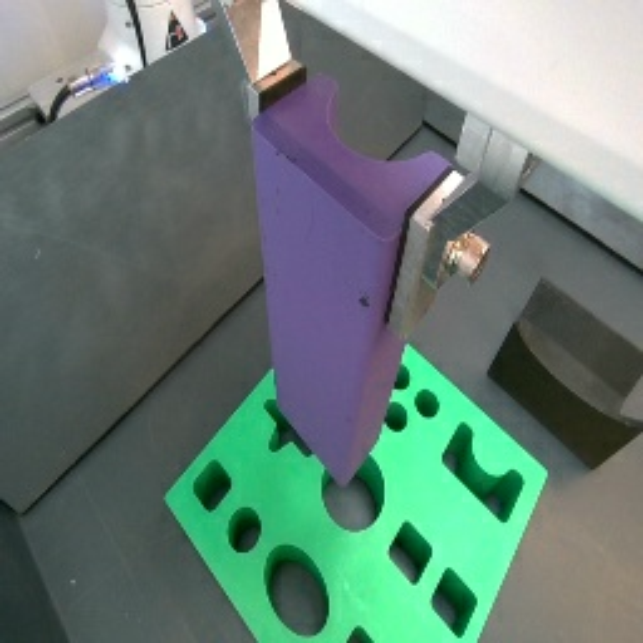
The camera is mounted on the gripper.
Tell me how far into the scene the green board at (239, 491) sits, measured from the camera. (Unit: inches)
about 12.7 in

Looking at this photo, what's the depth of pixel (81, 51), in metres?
about 0.773 m

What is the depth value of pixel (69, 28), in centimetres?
about 75.1 cm

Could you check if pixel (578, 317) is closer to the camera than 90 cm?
yes

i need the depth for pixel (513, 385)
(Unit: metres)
about 0.406 m

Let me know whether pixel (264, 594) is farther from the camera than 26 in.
no

